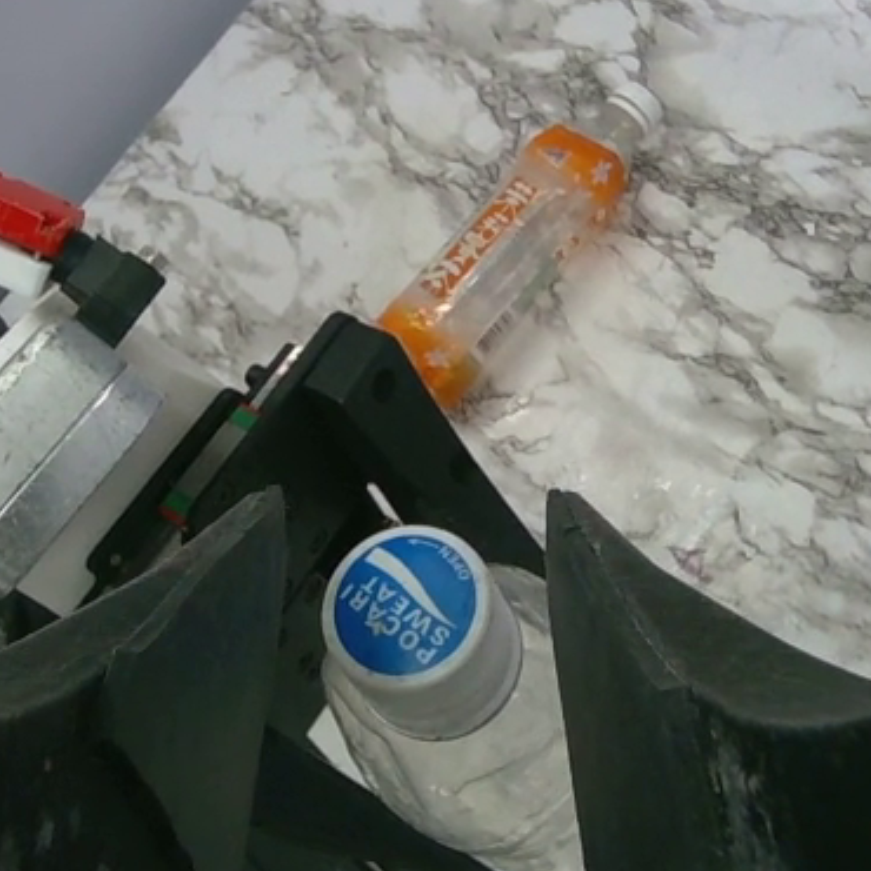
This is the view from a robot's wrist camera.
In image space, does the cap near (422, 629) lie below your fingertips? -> yes
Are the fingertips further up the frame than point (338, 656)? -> yes
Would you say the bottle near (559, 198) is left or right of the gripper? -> right
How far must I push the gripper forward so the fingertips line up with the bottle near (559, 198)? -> 32.9 cm
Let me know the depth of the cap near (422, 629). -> 14.9 cm
